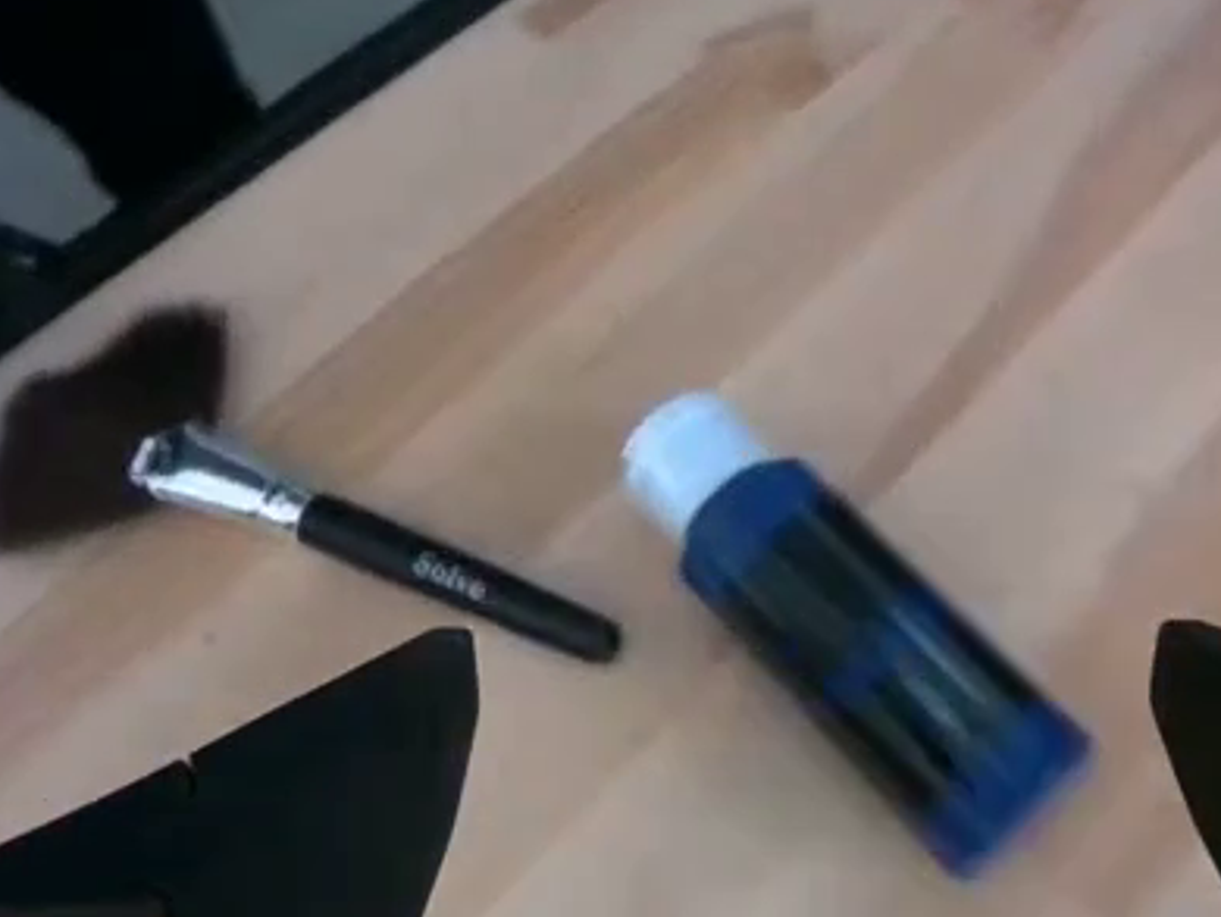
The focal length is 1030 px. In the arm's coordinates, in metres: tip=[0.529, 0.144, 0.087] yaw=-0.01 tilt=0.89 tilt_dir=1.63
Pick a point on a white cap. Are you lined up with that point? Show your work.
White cap: pixel (693, 458)
Spot straight below the gripper: (844, 853)
Offset right in the image ~ -0.025 m
Offset up in the image ~ 0.067 m
Image right, in the arm's axes = (cos(yaw), sin(yaw)) = (cos(-0.01), sin(-0.01)) = (1.000, -0.010)
Image up, in the arm's axes = (-sin(yaw), cos(yaw)) = (0.010, 1.000)
Move = offset right * image right + offset up * image up = -0.025 * (1.000, -0.010) + 0.067 * (0.010, 1.000) = (-0.024, 0.067) m
Target = tip + move = (0.529, 0.144) + (-0.024, 0.067) = (0.505, 0.211) m
Length of the move = sqrt((-0.024)**2 + 0.067**2) = 0.071 m
Lined up (within 0.02 m)? 0.071 >= 0.02, so no
